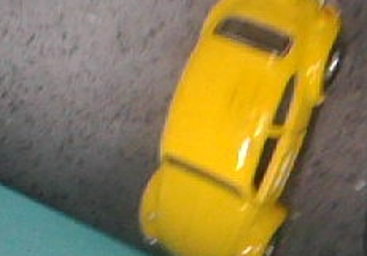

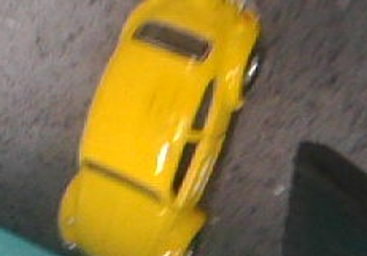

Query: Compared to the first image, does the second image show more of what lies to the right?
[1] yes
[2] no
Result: 1
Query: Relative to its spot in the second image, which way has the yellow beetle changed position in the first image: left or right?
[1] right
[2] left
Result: 1
